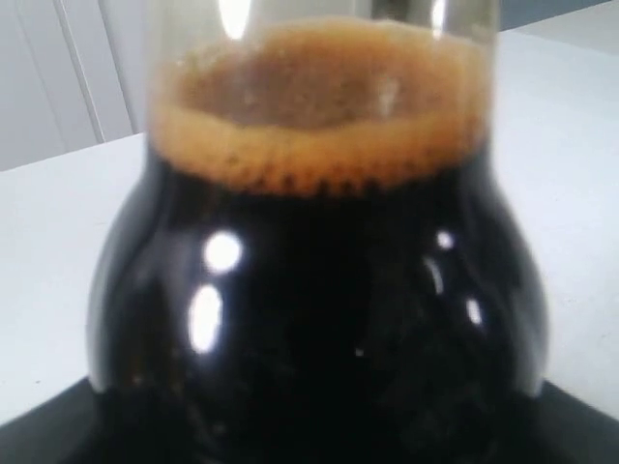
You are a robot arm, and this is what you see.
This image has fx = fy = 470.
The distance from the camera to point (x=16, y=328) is 289 millimeters.
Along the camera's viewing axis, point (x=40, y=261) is 341 millimeters out.
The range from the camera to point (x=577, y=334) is 259 millimeters.
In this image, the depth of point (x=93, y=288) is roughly 319 millimeters.
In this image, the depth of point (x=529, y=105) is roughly 534 millimeters.
